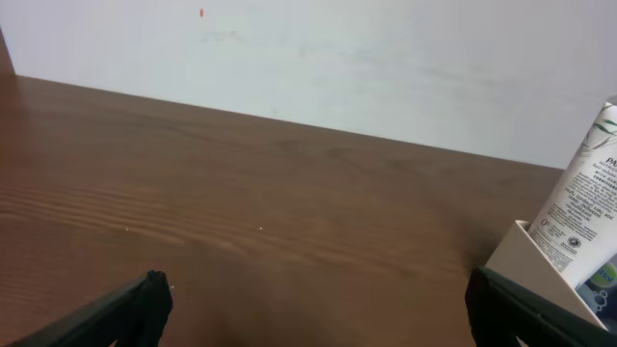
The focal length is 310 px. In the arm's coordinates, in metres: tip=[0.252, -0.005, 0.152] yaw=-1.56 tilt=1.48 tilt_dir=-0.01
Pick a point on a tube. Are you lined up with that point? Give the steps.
Tube: pixel (581, 201)
Going straight down, the gripper lands: below the picture
Error right in the picture ≈ 0.211 m
Error up in the picture ≈ 0.123 m
Picture right, in the arm's axes = (cos(yaw), sin(yaw)) = (cos(-1.56), sin(-1.56)) = (0.011, -1.000)
Picture up, in the arm's axes = (-sin(yaw), cos(yaw)) = (1.000, 0.011)
Move = error right * picture right + error up * picture up = 0.211 * (0.011, -1.000) + 0.123 * (1.000, 0.011) = (0.125, -0.210) m
Goal = tip + move = (0.252, -0.005) + (0.125, -0.210) = (0.377, -0.215) m
Length of the move = sqrt(0.125^2 + (-0.210)^2) = 0.244 m
Lined up (within 0.02 m)? 0.244 >= 0.02, so no
